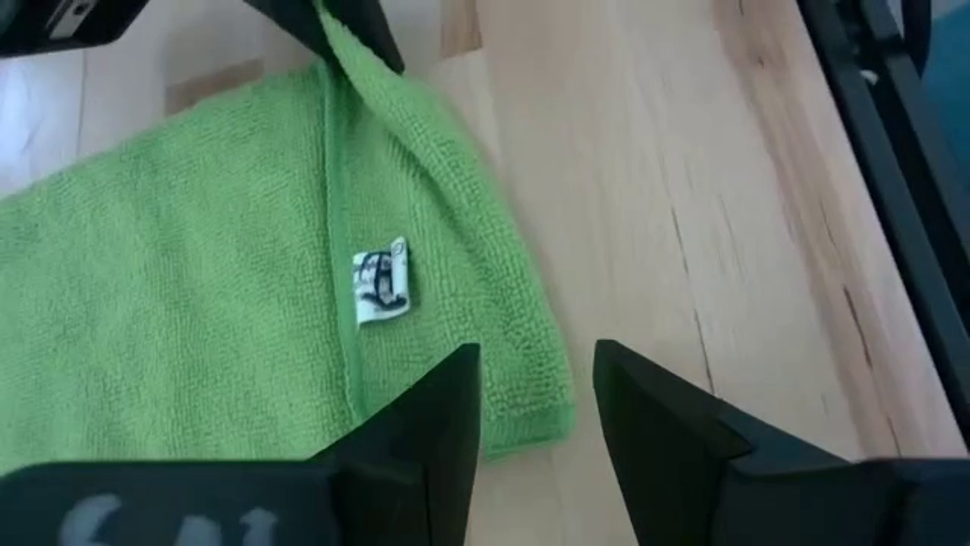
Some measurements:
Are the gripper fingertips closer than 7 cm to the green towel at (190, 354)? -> No.
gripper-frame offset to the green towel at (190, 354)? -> Left: 11.6 cm, down: 2.8 cm, forward: 5.5 cm.
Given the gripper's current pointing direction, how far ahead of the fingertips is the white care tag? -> ~4.3 cm.
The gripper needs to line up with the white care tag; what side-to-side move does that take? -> Left: 4.3 cm.
